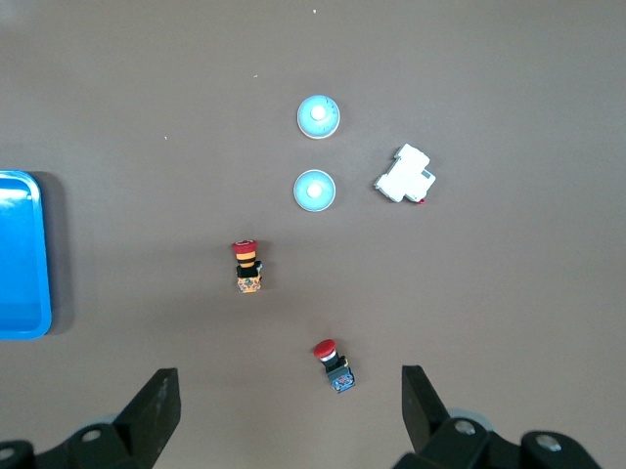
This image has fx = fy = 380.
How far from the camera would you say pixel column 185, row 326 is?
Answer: ~61.3 centimetres.
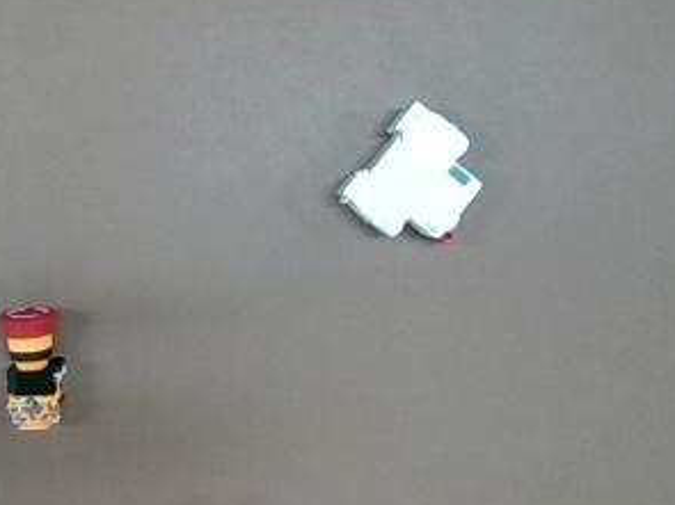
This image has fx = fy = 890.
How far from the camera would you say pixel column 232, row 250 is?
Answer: ~58.4 centimetres.
